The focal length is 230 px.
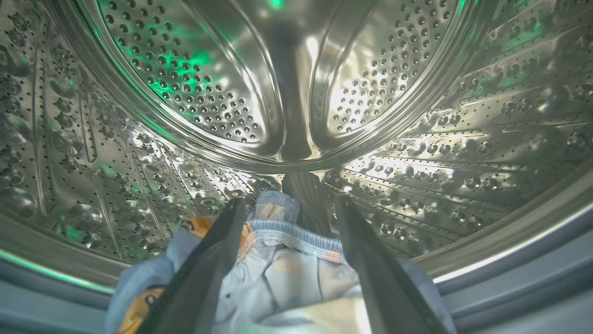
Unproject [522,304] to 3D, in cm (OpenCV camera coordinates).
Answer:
(11.6, 7.4, 10.9)

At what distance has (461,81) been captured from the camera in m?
0.29

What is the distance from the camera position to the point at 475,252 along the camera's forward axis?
0.463 feet

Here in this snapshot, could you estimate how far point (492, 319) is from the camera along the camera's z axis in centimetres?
11.3

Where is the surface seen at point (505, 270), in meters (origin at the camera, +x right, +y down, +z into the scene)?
(0.120, 0.063, 0.125)

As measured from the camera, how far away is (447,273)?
0.14 metres

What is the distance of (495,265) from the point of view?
5.07 inches

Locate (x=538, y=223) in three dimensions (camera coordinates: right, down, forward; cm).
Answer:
(14.2, 3.7, 12.6)

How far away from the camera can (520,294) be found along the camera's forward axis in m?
0.11

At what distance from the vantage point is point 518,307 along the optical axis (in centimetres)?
10.9

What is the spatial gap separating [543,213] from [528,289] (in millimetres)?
46

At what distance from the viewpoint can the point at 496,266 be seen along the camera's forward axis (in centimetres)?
12.8

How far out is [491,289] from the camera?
4.83 inches
